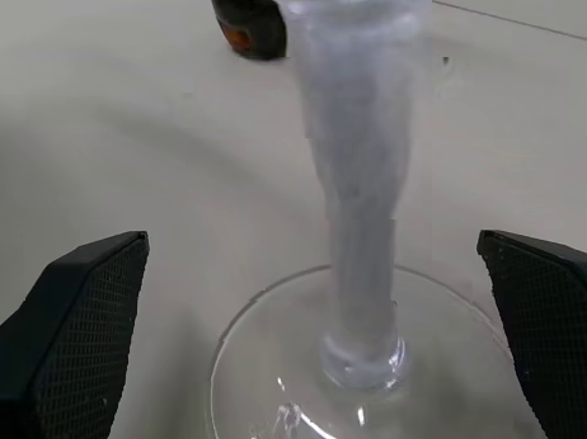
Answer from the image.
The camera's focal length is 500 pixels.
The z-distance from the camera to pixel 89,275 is 2.9 in.
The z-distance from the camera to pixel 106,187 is 7.0 in.
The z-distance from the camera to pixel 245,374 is 4.4 in.
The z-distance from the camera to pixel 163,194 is 6.7 in.
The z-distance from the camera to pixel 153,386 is 4.4 in.
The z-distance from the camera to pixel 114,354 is 3.2 in.
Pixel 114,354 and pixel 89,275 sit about 0.6 in from each other.
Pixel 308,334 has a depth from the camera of 4.6 in.
